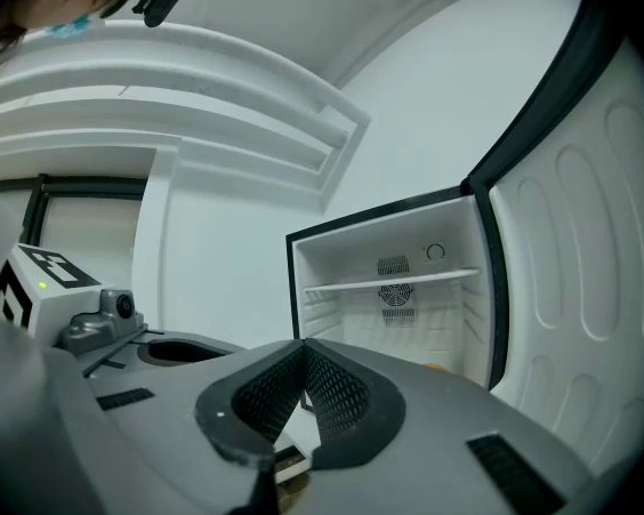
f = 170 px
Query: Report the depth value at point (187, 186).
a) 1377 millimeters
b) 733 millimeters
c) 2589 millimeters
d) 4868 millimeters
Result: b)
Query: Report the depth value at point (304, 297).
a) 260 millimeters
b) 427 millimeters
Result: b)
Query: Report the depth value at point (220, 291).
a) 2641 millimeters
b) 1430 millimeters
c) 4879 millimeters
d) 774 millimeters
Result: d)
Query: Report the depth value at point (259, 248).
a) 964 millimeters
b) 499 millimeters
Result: a)
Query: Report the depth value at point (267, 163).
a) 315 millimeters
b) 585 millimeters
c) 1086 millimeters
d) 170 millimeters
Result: c)
